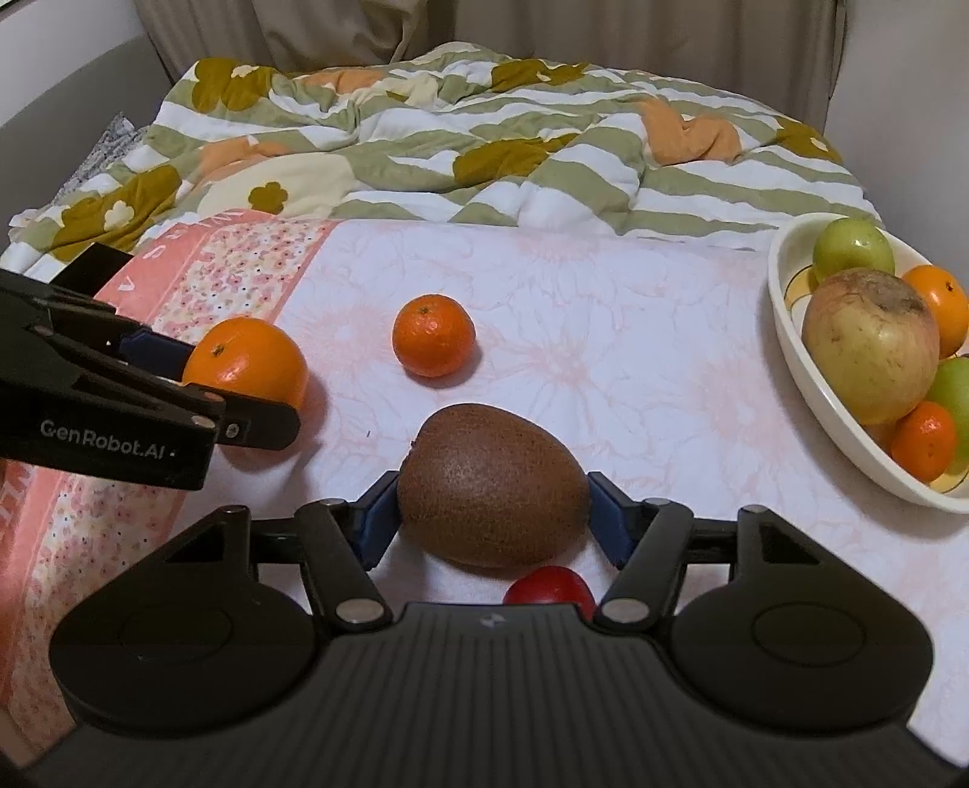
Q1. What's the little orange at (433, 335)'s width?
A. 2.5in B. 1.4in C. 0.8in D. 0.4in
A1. B.

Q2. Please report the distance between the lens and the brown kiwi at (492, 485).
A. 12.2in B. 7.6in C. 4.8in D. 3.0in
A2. C.

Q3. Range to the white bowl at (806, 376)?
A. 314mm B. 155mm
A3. B.

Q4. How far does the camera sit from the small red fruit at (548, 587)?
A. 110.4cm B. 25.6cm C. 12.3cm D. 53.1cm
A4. C.

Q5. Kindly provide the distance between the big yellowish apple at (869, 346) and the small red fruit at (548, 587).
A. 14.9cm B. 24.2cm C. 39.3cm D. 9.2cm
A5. A.

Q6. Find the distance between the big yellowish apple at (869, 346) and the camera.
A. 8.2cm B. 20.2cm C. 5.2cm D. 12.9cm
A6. D.

